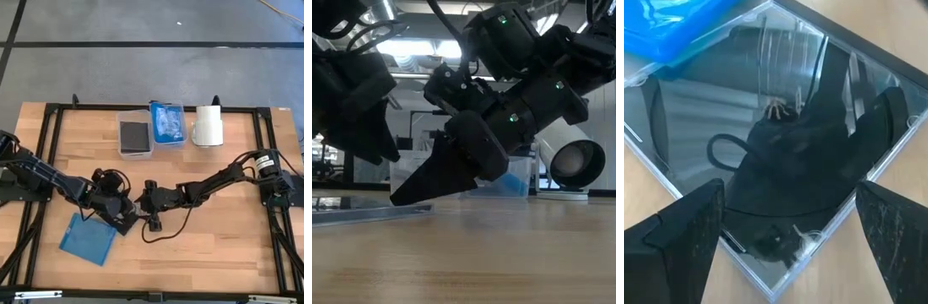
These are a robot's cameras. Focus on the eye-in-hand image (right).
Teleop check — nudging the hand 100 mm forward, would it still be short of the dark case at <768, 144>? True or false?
false
